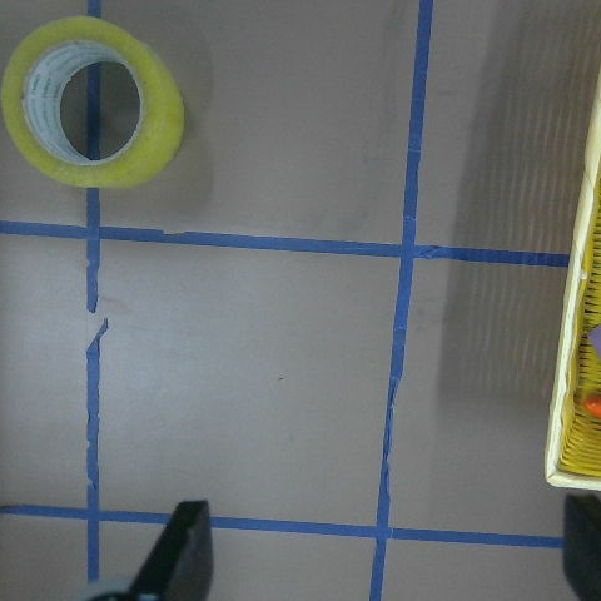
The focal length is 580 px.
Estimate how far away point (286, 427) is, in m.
0.478
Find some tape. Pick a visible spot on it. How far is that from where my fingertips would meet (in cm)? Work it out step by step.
Where the fingertips would meet: at (383, 510), depth ≈ 16.0 cm
Tape: at (64, 46), depth ≈ 39.1 cm
Ahead = object depth - fingertip depth = 39.1 - 16.0 = 23.1 cm
Right of the fingertips ≈ -19.8 cm
Down from the fingertips ≈ -22.8 cm
Straight-line distance = sqrt(ahead^2 + right^2 + down^2) = sqrt(23.1^2 + (-19.8)^2 + (-22.8)^2) = 38.0 cm
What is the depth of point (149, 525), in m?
0.493
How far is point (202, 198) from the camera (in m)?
0.449
